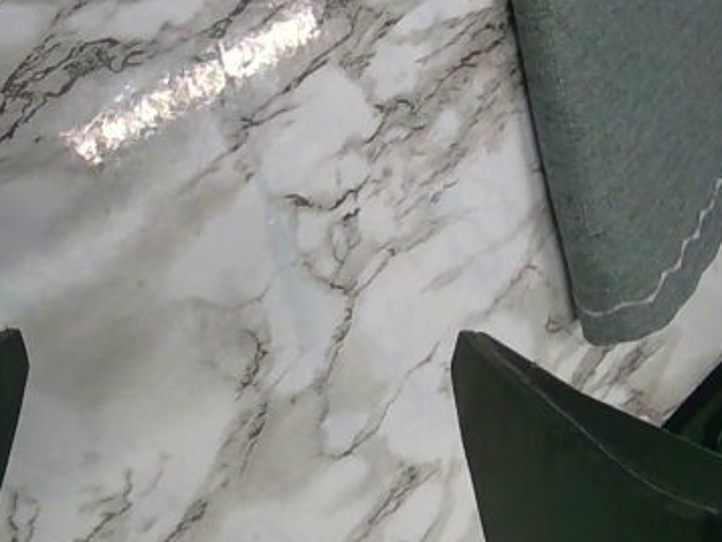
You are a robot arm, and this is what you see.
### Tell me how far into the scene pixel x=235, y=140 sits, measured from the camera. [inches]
The camera sees pixel x=235, y=140 at a depth of 8.2 inches.

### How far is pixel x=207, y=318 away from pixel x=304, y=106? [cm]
The actual distance between pixel x=207, y=318 and pixel x=304, y=106 is close to 6.5 centimetres.

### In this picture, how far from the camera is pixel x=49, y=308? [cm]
Pixel x=49, y=308 has a depth from the camera of 18.6 centimetres.

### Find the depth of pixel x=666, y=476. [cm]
In this image, the depth of pixel x=666, y=476 is roughly 8.5 centimetres.

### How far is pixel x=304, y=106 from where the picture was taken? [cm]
Pixel x=304, y=106 sits 22.0 centimetres from the camera.

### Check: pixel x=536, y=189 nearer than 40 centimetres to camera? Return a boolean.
true

